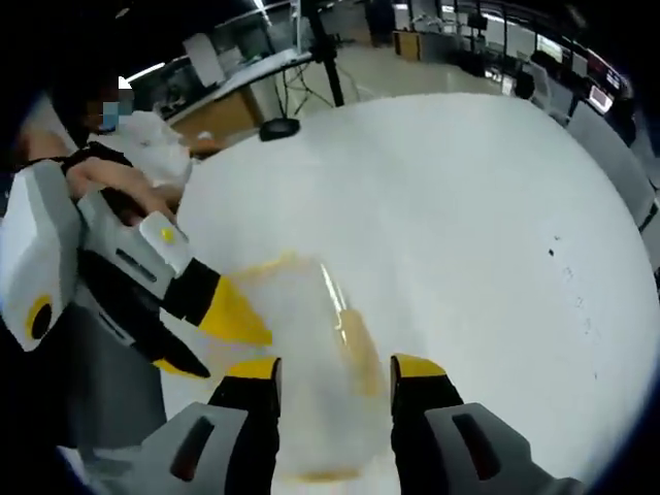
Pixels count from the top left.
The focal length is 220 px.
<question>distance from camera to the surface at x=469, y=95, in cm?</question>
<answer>43.6 cm</answer>
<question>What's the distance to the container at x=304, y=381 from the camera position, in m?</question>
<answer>0.192 m</answer>
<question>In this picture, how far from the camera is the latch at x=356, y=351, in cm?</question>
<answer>19.8 cm</answer>
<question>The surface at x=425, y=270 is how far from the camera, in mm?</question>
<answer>223 mm</answer>
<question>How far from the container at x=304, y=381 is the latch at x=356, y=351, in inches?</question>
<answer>2.4 in</answer>
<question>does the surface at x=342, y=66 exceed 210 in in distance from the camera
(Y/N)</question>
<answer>N</answer>
